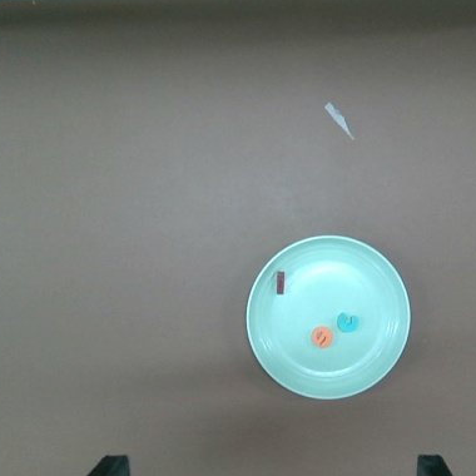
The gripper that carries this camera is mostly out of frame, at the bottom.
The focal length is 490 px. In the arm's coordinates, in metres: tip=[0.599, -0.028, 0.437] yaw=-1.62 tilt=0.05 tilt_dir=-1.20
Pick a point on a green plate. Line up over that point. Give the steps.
Green plate: at (336, 276)
Spot straight below the gripper: (281, 309)
Offset right in the picture ~ 0.068 m
Offset up in the picture ~ 0.039 m
Picture right, in the arm's axes = (cos(yaw), sin(yaw)) = (cos(-1.62), sin(-1.62)) = (-0.049, -0.999)
Picture up, in the arm's axes = (-sin(yaw), cos(yaw)) = (0.999, -0.049)
Move = offset right * picture right + offset up * picture up = 0.068 * (-0.049, -0.999) + 0.039 * (0.999, -0.049) = (0.036, -0.070) m
Target = tip + move = (0.599, -0.028) + (0.036, -0.070) = (0.635, -0.098) m
Length of the move = sqrt(0.036**2 + (-0.070)**2) = 0.079 m
Lined up to begin with (within 0.02 m)? 0.079 >= 0.02, so no
